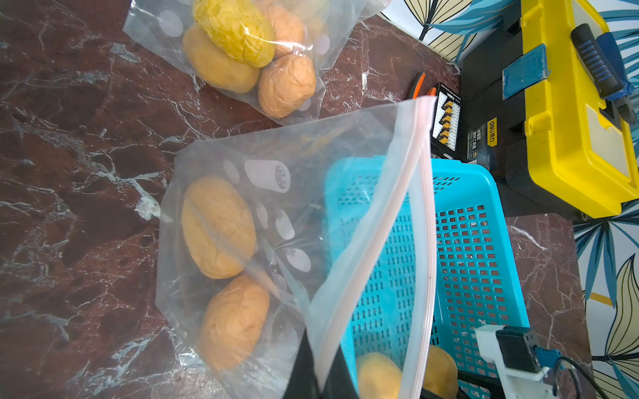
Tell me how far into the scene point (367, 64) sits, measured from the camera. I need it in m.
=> 0.418
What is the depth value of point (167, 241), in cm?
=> 24.9
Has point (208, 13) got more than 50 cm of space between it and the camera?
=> No.
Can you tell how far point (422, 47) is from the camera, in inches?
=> 19.3
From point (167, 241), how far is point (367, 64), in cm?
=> 41.9
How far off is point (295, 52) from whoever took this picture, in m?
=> 0.262
